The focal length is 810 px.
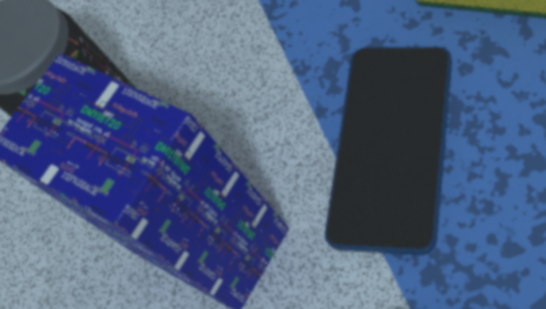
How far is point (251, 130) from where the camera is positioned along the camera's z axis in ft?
1.911

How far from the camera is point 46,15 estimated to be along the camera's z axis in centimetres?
51.8

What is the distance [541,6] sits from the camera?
0.533 meters

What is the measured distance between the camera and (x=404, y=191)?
517 millimetres

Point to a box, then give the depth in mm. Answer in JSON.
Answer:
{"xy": [142, 179], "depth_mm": 391}
